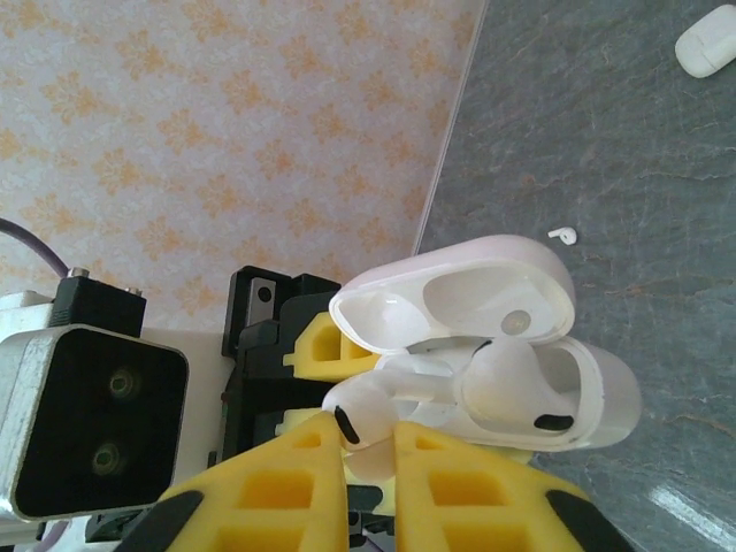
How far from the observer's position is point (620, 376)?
82mm

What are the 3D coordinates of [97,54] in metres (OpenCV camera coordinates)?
(-0.320, -0.253, 0.517)

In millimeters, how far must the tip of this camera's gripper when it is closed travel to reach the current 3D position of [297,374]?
47

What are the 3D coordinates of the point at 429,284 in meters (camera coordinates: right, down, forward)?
(0.011, 0.002, 0.090)

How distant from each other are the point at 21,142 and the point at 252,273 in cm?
50.6

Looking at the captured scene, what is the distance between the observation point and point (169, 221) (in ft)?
1.95

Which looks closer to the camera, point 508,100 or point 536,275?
point 536,275

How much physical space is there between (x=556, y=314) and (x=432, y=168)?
2.304 ft

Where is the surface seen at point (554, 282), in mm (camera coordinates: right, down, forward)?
(30, 2, 74)

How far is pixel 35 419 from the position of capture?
0.309 ft

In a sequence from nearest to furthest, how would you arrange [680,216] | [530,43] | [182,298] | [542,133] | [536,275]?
[536,275]
[680,216]
[542,133]
[530,43]
[182,298]

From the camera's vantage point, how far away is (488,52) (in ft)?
1.99

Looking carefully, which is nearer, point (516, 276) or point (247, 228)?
point (516, 276)

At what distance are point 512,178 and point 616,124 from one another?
0.13 meters

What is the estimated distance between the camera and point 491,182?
557 millimetres

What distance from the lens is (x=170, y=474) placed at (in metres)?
0.12

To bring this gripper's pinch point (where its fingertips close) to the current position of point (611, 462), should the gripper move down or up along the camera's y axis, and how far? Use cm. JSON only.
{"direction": "down", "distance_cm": 12.4}

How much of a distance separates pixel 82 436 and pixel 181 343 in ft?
0.17

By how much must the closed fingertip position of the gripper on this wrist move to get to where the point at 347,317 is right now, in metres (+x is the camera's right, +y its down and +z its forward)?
(-0.006, -0.024, 0.018)

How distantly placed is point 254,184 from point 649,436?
538mm

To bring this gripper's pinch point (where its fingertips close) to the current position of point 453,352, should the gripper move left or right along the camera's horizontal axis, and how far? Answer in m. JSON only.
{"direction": "right", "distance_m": 0.017}

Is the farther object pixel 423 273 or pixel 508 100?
pixel 508 100

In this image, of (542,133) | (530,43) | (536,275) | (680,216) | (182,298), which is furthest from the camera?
(182,298)

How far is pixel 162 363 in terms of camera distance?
125mm

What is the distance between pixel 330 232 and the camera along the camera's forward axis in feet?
2.29

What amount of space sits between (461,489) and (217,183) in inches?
23.73

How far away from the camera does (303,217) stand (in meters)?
0.67
